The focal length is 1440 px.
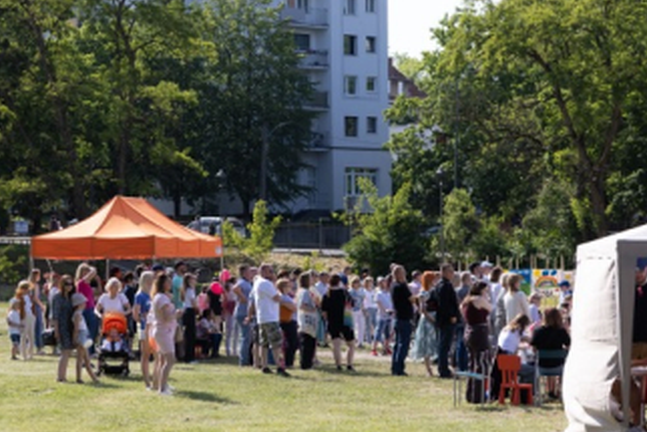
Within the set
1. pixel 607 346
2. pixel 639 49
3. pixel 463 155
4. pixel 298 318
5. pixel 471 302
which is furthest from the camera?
pixel 463 155

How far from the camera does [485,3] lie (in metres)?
56.2

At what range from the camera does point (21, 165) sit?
58.2 m

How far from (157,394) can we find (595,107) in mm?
38465

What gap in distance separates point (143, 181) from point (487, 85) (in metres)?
19.1

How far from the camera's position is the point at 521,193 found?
6887cm

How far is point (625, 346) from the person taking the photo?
14060mm

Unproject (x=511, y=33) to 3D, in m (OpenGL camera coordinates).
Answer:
(7.08, 6.88, -54.81)

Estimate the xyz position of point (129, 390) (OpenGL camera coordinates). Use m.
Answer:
(-2.70, -2.44, -19.94)

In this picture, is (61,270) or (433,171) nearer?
(61,270)

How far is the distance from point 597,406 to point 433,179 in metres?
63.4

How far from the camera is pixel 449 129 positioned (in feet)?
238

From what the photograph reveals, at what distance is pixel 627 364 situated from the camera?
553 inches

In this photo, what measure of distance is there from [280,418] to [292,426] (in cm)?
82

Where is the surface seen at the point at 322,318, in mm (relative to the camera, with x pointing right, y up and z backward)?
(-19, -1885, -26433)

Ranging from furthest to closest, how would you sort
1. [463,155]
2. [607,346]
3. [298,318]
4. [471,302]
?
[463,155] → [298,318] → [471,302] → [607,346]

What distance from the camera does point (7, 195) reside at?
181 ft

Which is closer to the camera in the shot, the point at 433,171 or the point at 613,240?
the point at 613,240

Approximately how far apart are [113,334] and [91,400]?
324 centimetres

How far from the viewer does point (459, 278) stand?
25.2 m

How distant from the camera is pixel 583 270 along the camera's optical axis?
1509cm

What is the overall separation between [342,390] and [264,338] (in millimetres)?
2996

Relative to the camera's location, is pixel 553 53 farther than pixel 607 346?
Yes
